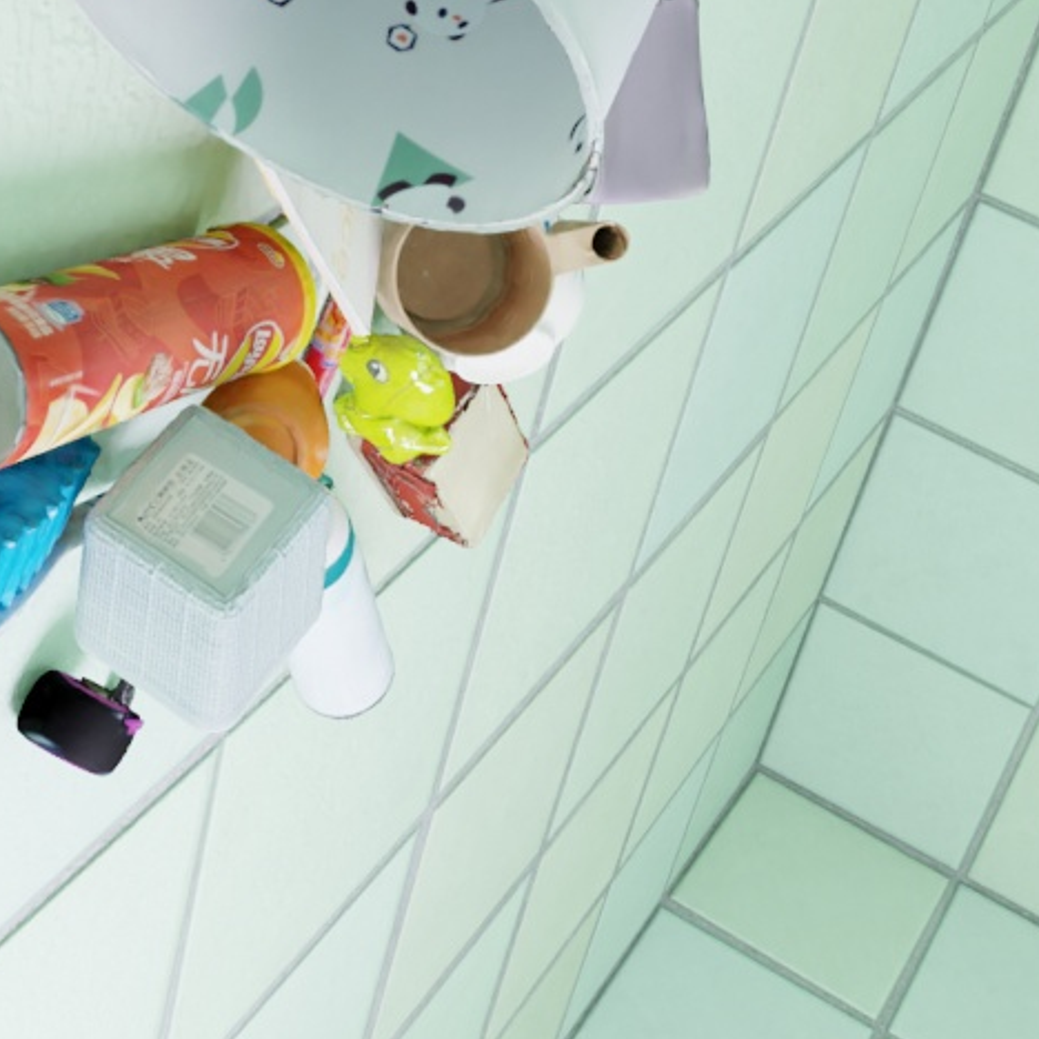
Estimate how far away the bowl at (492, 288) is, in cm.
117.0
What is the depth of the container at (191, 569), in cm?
89.3
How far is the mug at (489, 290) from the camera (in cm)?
106.7
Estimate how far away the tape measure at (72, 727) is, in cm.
100.1
